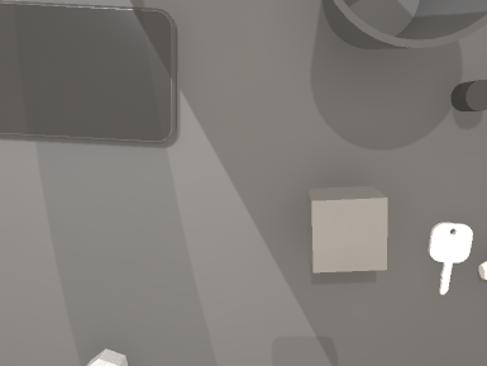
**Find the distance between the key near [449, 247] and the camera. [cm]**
27.8

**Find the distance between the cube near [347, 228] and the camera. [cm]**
24.2

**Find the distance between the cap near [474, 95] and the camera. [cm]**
24.5

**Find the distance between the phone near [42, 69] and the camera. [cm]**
27.5

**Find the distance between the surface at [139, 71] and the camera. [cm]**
27.1

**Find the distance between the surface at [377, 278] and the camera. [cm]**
28.8

